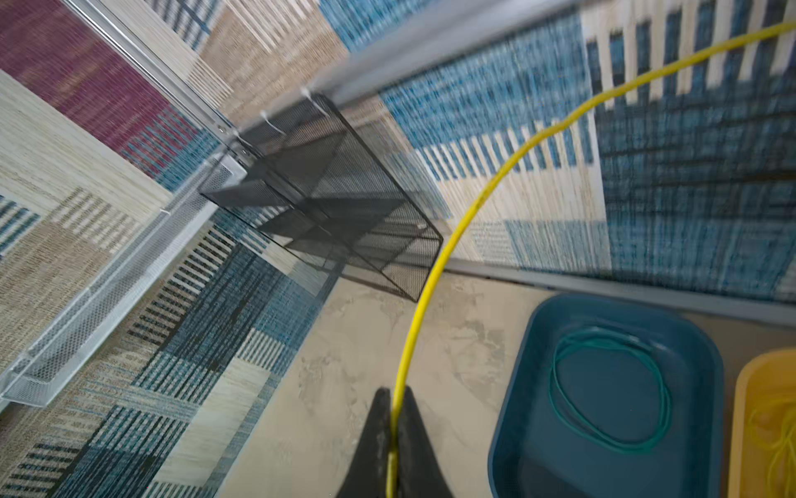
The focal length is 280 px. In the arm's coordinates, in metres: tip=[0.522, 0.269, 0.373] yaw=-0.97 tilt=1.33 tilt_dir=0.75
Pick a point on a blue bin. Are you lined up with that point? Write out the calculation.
Blue bin: pixel (545, 462)
Where the gripper would land if lowered straight down: below the picture
Error right in the picture ≈ -0.002 m
Error up in the picture ≈ 0.043 m
Picture right, in the arm's axes = (cos(yaw), sin(yaw)) = (cos(-0.97), sin(-0.97)) = (0.565, -0.825)
Picture up, in the arm's axes = (-sin(yaw), cos(yaw)) = (0.825, 0.565)
Move = error right * picture right + error up * picture up = -0.002 * (0.565, -0.825) + 0.043 * (0.825, 0.565) = (0.034, 0.026) m
Target = tip + move = (0.522, 0.269) + (0.034, 0.026) = (0.556, 0.295) m
Distance to move = sqrt(0.034^2 + 0.026^2) = 0.043 m
Lined up (within 0.02 m)? 0.043 >= 0.02, so no
